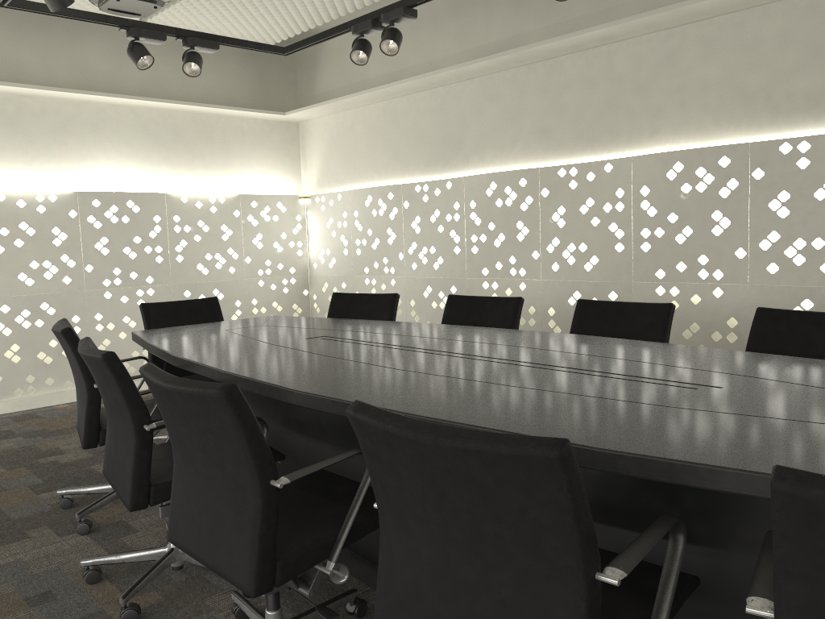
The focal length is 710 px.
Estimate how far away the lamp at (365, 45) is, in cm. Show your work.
Opposite edges: (378, 17), (354, 64)
Actual span ≈ 25.5 cm
Span in the image = √((378 - 354)² + (64 - 17)²) = 53 px
Depth = focal length · actual span / span in the image = 710 · 25.5 / 53 = 341.6 cm
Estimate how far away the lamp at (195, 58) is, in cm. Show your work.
Opposite edges: (194, 37), (194, 77)
Actual span ≈ 20.4 cm
Span in the image = 77 - 37 = 40 px
Depth = focal length · actual span / span in the image = 710 · 20.4 / 40 = 362.1 cm
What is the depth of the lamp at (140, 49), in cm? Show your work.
Opposite edges: (143, 28), (143, 70)
Actual span ≈ 20.2 cm
Span in the image = 70 - 28 = 42 px
Depth = focal length · actual span / span in the image = 710 · 20.2 / 42 = 341.5 cm
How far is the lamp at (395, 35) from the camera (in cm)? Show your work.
Opposite edges: (410, 6), (385, 54)
Actual span ≈ 25.2 cm
Span in the image = √((410 - 385)² + (54 - 6)²) = 54 px
Depth = focal length · actual span / span in the image = 710 · 25.2 / 54 = 331.3 cm
